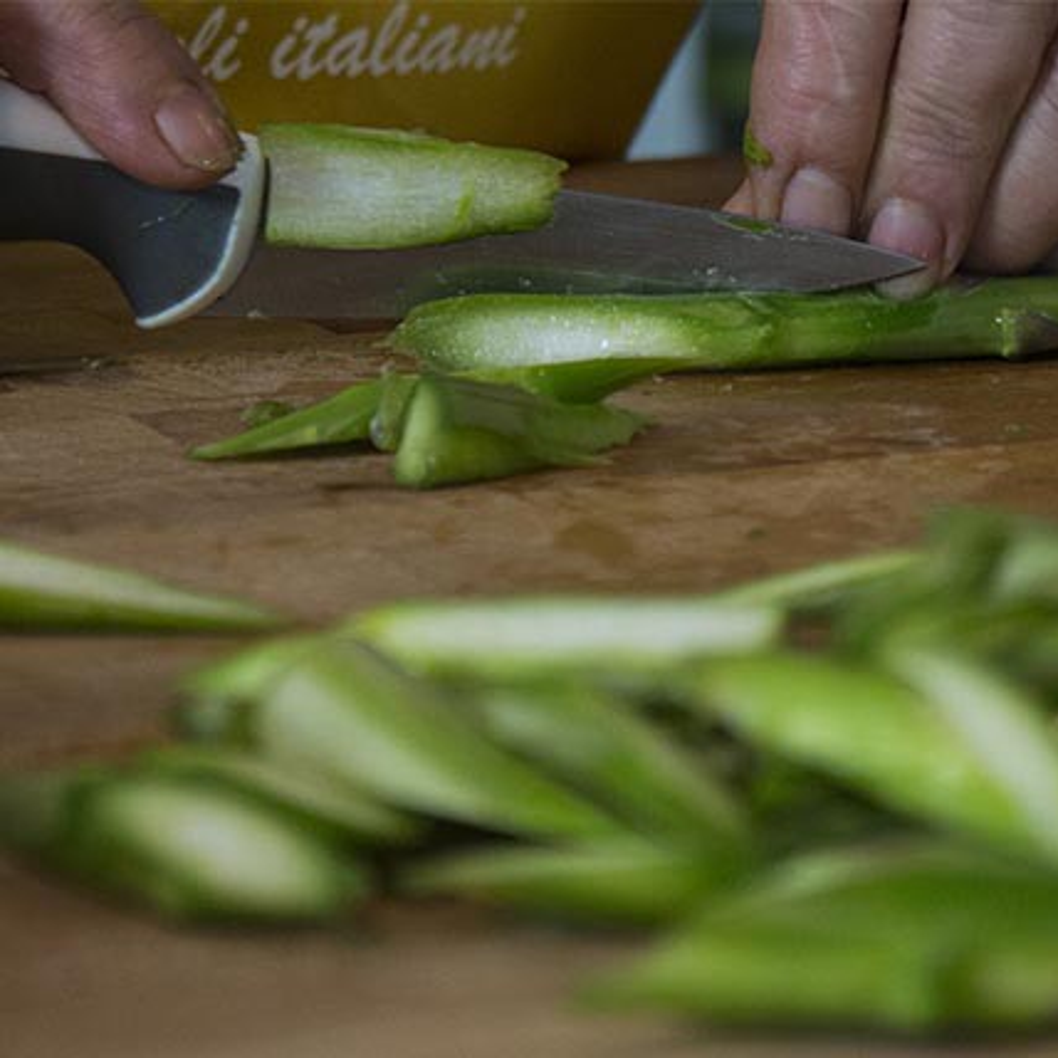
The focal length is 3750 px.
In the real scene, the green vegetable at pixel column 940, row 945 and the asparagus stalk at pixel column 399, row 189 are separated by 226 millimetres, point to point.
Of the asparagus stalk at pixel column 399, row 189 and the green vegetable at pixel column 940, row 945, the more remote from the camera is the asparagus stalk.
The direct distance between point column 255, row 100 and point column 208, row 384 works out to 172 millimetres.
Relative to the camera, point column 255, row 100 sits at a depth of 706 millimetres.
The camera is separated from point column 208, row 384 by 546 millimetres.
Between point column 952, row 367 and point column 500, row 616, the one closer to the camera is point column 500, row 616.
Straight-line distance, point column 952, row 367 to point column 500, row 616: 183 millimetres.
